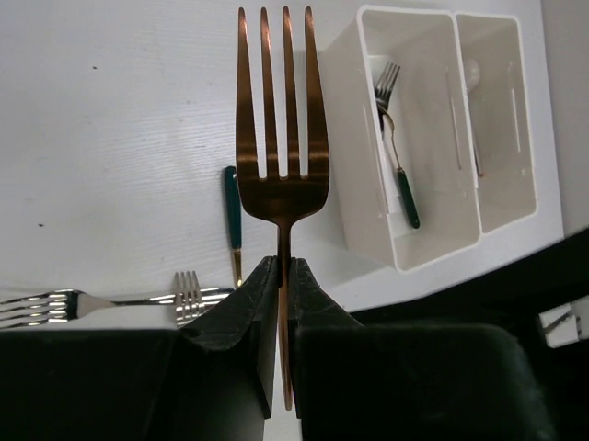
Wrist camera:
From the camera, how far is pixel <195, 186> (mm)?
Roughly 353 millimeters from the viewpoint.
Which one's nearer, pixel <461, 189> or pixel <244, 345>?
Pixel <244, 345>, it seems.
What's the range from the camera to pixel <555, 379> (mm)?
That's 144 millimeters.
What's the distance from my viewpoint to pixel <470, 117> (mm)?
It's about 542 millimeters away.
